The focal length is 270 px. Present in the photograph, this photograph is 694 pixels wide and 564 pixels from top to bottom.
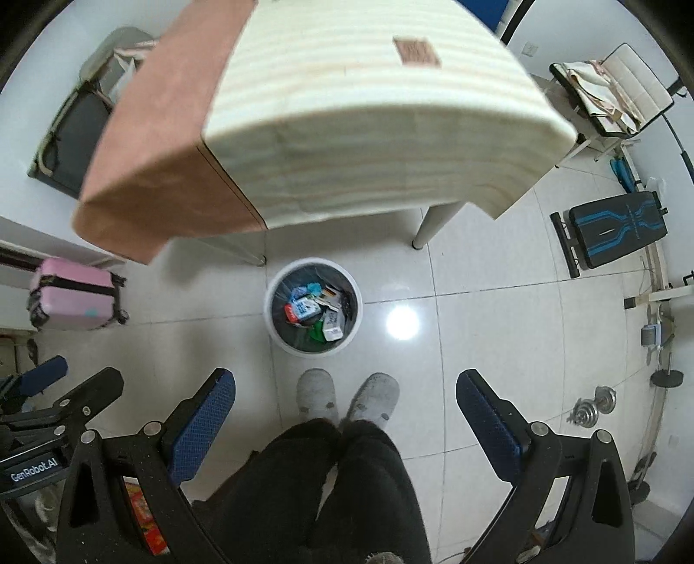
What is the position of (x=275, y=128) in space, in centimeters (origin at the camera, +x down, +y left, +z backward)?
(-17.1, 7.0, -23.1)

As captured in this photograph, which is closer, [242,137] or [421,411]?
[242,137]

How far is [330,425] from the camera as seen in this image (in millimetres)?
741

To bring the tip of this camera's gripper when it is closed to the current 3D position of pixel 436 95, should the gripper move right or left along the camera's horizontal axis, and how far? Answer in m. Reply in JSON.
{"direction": "right", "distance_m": 0.093}

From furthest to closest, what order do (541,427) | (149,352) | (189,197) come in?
(149,352) > (189,197) > (541,427)

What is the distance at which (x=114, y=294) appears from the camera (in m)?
0.894

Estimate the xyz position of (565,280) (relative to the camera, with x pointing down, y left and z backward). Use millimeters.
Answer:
(-60, -933, -841)

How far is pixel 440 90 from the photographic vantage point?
0.206 meters

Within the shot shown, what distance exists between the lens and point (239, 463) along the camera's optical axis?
2.742 feet

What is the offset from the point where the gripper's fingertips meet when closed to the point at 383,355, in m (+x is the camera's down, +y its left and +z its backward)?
(0.163, -0.128, -0.719)

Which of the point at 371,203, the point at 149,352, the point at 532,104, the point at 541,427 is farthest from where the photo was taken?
the point at 149,352

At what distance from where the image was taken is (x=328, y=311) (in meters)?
0.688

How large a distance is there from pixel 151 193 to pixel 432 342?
84.7 cm

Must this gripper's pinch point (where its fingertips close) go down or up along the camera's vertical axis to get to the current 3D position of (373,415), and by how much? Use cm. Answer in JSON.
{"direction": "down", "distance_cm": 33.0}

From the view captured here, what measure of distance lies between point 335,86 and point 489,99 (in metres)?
0.169

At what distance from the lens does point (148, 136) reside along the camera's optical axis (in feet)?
0.735

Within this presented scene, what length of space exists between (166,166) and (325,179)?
0.696ft

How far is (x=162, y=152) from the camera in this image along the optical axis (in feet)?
0.720

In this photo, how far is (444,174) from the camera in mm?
344

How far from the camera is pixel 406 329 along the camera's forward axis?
854mm

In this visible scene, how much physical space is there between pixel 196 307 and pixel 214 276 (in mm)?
143

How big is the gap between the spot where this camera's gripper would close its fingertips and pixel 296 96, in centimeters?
25.3

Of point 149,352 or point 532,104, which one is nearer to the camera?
point 532,104

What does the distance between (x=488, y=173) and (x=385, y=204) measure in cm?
18.3

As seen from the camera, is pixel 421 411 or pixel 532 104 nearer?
pixel 532 104

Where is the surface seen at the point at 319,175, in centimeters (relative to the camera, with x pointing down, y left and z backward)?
(-15.7, 3.3, -32.9)

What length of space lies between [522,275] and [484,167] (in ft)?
2.379
